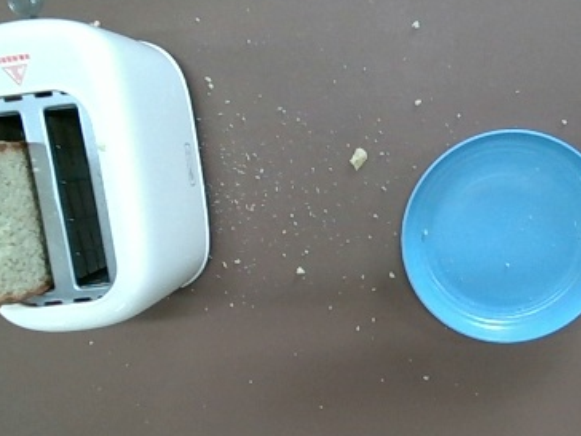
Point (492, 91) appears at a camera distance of 0.551 m.
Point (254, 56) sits 0.581 m from the camera.
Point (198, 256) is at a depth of 0.571 m.
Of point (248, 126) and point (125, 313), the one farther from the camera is point (248, 126).
